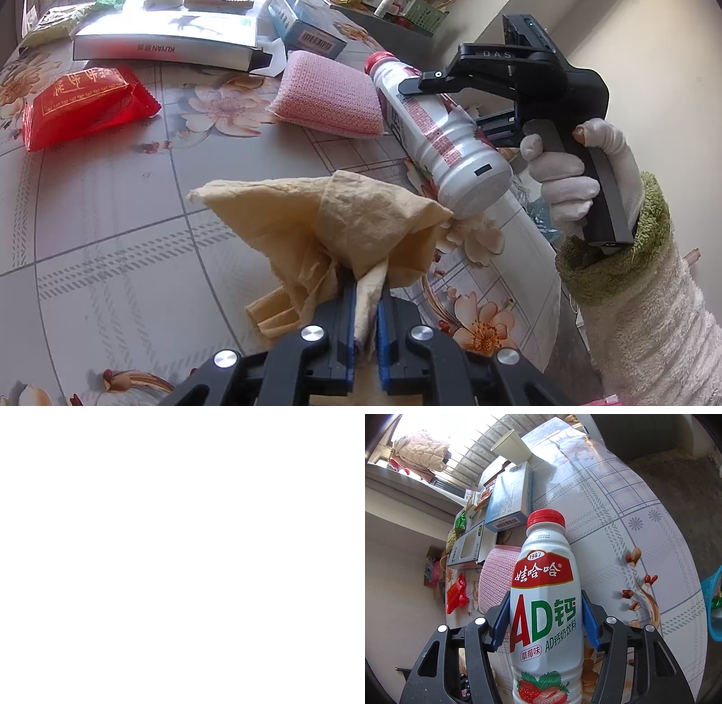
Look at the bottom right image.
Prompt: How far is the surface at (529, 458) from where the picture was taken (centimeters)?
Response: 26.0 cm

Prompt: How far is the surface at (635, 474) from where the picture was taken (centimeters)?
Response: 11.8 cm

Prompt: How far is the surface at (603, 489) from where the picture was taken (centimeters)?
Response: 13.7 cm

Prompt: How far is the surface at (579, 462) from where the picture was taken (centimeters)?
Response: 16.8 cm

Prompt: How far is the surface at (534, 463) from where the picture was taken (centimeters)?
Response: 24.1 cm

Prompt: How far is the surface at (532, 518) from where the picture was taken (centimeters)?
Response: 12.9 cm

